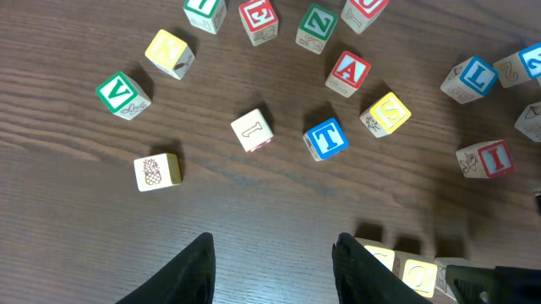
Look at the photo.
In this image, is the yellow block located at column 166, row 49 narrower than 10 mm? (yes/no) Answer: No
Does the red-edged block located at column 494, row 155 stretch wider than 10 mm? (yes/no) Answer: Yes
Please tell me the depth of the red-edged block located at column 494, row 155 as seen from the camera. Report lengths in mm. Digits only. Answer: 256
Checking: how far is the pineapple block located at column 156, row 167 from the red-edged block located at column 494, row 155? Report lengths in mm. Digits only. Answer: 314
